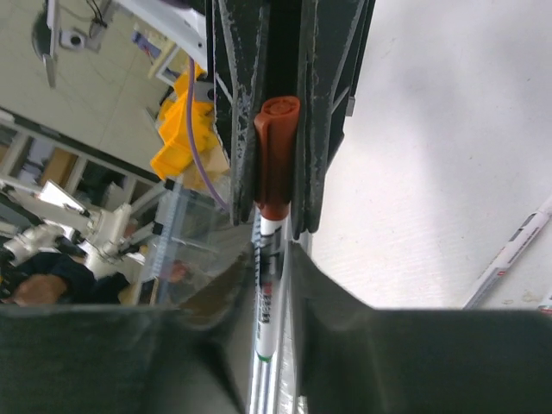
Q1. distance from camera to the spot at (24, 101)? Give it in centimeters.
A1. approximately 221.0 cm

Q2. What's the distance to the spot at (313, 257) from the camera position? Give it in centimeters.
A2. approximately 38.7 cm

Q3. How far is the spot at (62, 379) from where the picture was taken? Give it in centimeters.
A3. approximately 3.0 cm

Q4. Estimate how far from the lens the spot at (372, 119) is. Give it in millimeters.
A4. approximately 397 mm

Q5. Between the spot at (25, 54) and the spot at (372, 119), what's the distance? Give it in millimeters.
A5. approximately 2712 mm

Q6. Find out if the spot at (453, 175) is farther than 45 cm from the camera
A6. no

